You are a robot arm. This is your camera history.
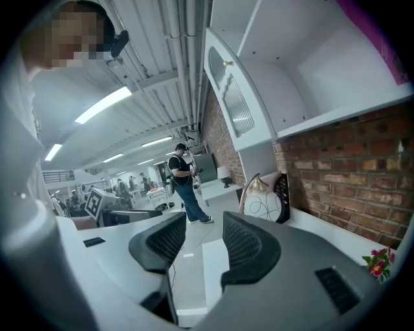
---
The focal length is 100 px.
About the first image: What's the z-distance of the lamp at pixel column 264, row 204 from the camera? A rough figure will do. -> approximately 0.3 m
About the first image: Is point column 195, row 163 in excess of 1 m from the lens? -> yes
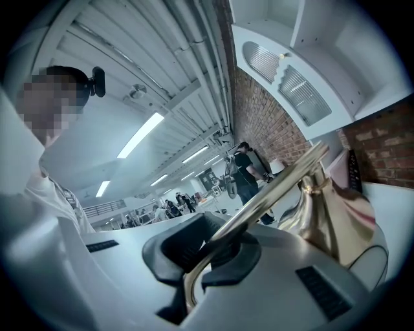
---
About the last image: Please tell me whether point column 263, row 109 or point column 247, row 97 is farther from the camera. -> point column 247, row 97
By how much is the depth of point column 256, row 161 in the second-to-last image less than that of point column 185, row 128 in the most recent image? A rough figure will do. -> 2.1 m
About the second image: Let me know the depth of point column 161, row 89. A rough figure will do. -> approximately 1.3 m
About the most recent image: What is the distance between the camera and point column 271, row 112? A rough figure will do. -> approximately 1.0 m
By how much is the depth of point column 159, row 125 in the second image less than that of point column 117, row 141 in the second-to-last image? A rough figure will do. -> 0.8 m
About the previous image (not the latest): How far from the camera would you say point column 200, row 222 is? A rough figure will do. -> approximately 2.0 m
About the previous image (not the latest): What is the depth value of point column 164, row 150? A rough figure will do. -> approximately 3.6 m
